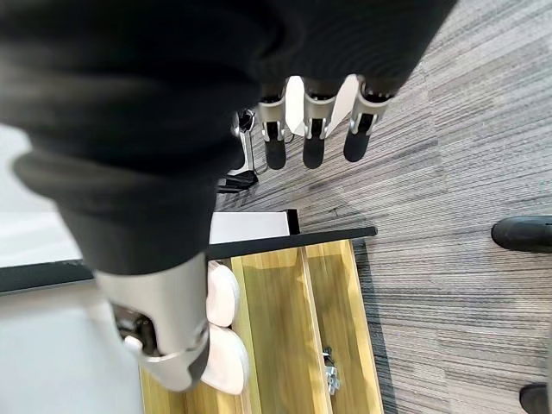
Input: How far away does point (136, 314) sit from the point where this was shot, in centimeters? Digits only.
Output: 6
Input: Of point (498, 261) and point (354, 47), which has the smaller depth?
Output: point (354, 47)
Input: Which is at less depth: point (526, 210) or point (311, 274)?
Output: point (526, 210)
